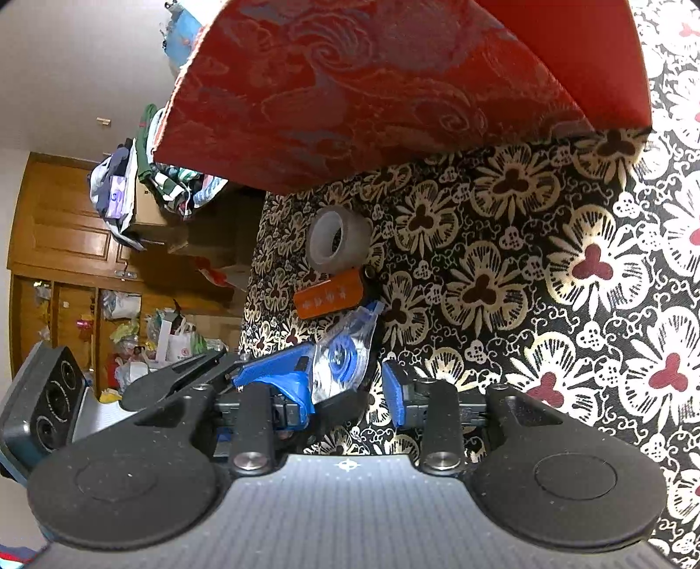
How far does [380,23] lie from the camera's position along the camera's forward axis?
2.74 inches

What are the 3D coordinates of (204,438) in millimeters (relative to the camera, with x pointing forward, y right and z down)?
(67, -35, 37)

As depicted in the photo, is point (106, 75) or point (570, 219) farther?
point (106, 75)

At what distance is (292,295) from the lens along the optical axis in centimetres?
25.5

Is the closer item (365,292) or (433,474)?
(433,474)

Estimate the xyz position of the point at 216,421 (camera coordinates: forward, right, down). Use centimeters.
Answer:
(7.8, -3.6, 3.7)

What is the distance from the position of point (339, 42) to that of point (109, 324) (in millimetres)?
2636

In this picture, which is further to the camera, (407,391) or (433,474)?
(407,391)

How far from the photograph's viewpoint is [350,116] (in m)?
0.130

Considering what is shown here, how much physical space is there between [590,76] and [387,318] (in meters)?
0.150

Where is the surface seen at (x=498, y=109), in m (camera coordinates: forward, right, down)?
(0.102, 0.057, -0.067)

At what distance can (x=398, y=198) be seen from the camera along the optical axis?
180mm

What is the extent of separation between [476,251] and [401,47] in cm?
9.2

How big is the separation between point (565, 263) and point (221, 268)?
1374 millimetres

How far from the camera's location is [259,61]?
3.60 inches

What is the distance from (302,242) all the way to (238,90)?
0.150 meters

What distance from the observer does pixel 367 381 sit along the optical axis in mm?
180

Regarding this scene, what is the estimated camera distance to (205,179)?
0.645 m

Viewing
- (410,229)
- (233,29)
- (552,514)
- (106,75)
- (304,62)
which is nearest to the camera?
(552,514)

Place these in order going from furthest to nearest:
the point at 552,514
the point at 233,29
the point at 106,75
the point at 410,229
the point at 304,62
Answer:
the point at 106,75
the point at 410,229
the point at 304,62
the point at 233,29
the point at 552,514

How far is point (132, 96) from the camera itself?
90.4 cm

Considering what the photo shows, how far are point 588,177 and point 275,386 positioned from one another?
0.137 m

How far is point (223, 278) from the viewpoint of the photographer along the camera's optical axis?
1.510 metres
